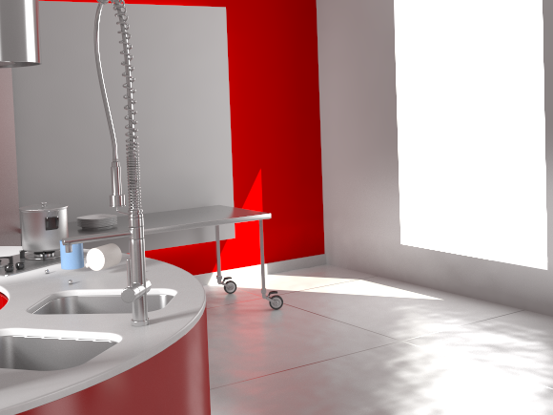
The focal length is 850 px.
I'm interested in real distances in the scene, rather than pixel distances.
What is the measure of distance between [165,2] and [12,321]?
4.51 metres

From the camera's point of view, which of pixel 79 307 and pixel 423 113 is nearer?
pixel 79 307

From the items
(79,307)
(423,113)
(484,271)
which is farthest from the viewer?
(423,113)

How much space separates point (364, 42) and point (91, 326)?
4.95 meters

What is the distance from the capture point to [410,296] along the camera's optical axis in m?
6.26

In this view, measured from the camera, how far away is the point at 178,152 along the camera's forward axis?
20.8 feet

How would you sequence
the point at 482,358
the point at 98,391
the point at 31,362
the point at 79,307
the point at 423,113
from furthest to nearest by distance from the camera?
the point at 423,113, the point at 482,358, the point at 79,307, the point at 31,362, the point at 98,391

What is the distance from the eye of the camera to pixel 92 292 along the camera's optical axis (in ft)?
9.08

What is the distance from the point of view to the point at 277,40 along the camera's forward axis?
279 inches

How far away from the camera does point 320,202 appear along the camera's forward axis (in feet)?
24.6

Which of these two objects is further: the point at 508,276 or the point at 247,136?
the point at 247,136

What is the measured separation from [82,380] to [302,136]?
558cm

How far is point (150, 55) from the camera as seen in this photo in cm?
612

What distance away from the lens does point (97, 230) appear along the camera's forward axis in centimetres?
541

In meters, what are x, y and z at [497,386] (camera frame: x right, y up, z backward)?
(1.10, -0.89, -4.31)

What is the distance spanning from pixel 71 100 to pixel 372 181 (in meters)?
2.52

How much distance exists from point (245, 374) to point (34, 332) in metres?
2.45

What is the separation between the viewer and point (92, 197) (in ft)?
19.6

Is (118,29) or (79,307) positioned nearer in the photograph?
(79,307)

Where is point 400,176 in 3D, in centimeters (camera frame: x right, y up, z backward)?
(98, 25, -665)

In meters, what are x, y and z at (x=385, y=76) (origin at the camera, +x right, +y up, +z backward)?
(0.86, 1.03, -6.65)

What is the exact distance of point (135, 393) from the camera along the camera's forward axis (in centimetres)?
202

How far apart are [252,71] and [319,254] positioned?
174 centimetres
